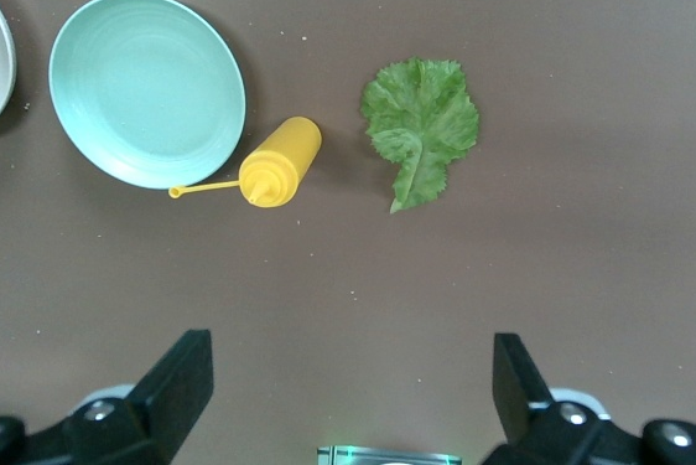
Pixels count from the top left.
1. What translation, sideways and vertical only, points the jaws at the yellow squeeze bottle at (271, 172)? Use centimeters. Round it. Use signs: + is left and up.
+8, +3
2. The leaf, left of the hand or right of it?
right
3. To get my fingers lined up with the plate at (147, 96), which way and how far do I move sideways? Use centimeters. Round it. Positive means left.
+24
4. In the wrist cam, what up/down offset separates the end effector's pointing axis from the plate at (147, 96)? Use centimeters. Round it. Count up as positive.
+10
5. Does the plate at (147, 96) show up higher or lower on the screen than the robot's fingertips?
higher
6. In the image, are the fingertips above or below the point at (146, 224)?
below
